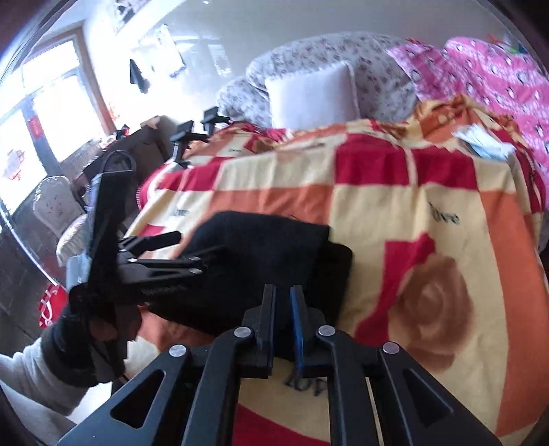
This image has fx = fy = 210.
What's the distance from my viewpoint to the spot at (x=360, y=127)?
around 57.0 cm
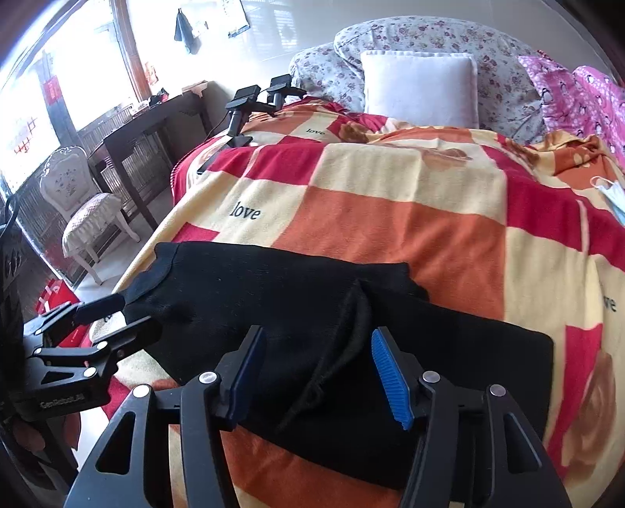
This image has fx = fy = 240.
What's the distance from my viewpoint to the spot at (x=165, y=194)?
around 190.0 cm
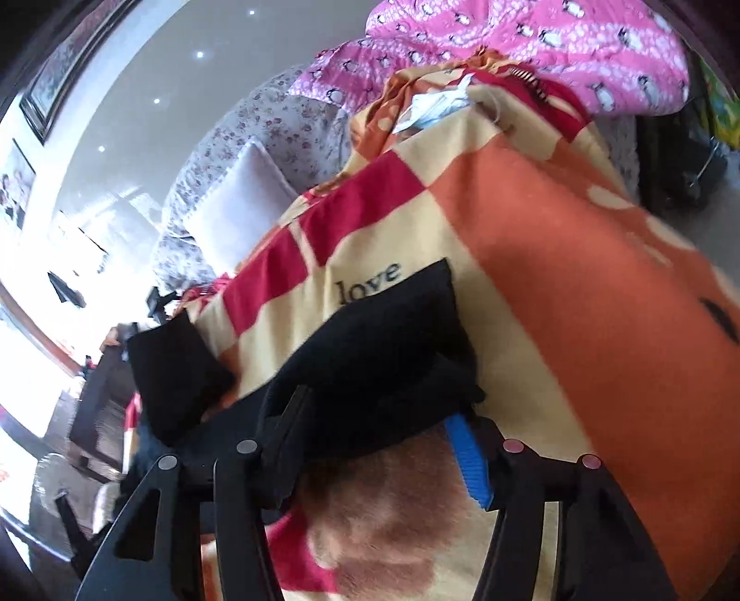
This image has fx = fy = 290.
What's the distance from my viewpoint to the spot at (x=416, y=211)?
around 21.8 cm
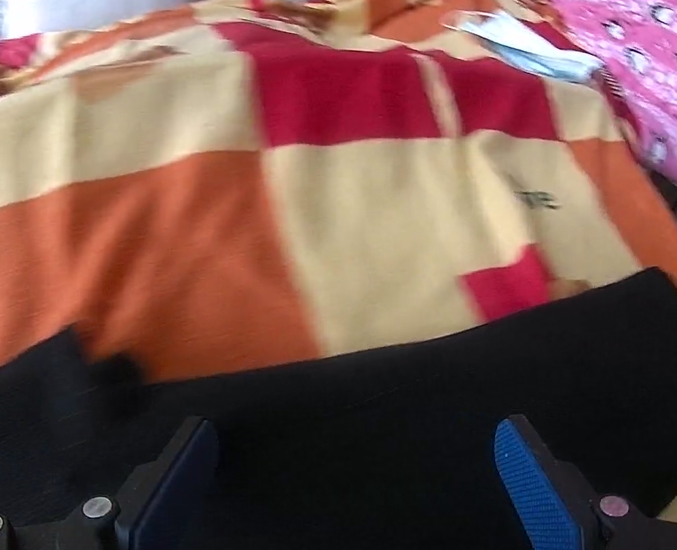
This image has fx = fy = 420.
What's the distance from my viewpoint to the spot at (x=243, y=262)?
around 19.1 cm
